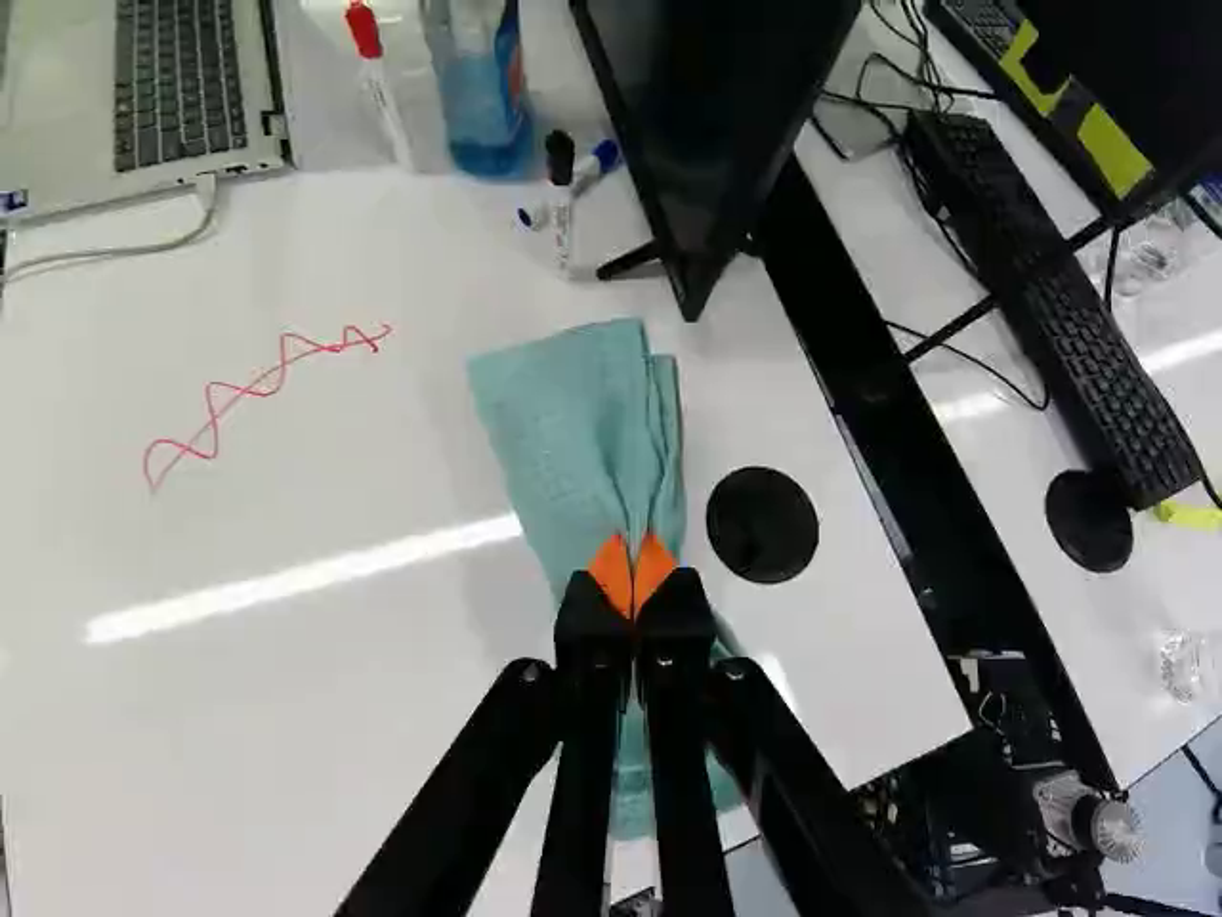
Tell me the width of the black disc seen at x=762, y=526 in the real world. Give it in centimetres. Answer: I'd estimate 8.8 centimetres.
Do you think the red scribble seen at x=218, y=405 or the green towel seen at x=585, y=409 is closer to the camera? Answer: That's the green towel.
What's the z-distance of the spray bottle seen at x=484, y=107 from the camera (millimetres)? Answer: The depth is 350 millimetres.
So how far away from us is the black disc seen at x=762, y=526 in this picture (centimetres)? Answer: Maybe 34.9 centimetres.
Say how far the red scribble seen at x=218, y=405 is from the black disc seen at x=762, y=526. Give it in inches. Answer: Around 15.8 inches, point to point.
